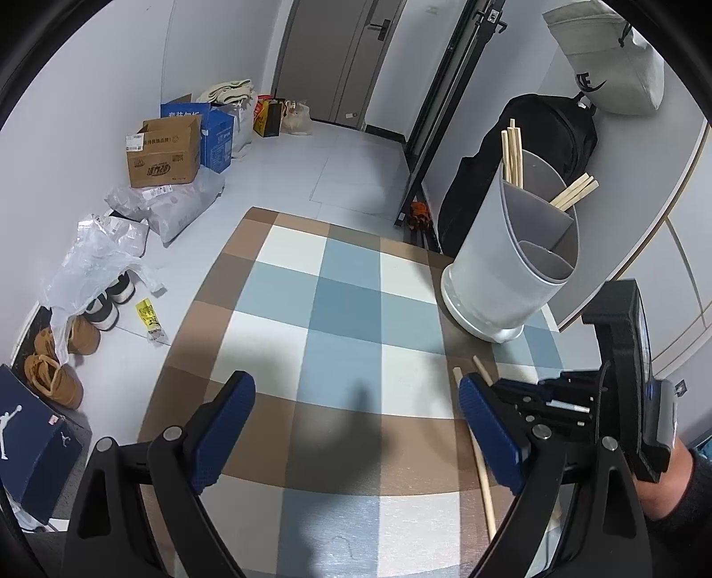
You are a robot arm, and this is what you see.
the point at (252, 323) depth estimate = 0.209 m.
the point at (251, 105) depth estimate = 1.054 m.
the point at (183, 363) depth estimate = 0.169 m.
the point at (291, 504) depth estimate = 0.133 m.
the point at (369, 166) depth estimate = 1.532 m.
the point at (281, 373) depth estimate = 0.191 m.
